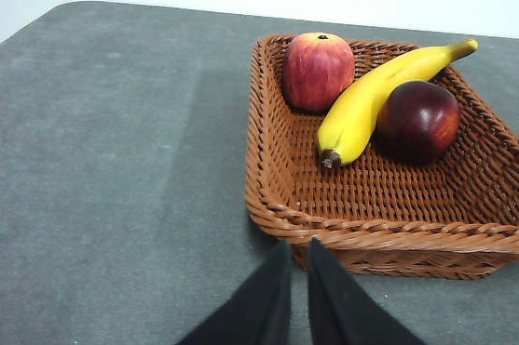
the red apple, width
About 0.068 metres across.
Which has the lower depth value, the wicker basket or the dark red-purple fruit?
The wicker basket is nearer the lens.
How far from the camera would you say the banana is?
About 0.369 metres from the camera.
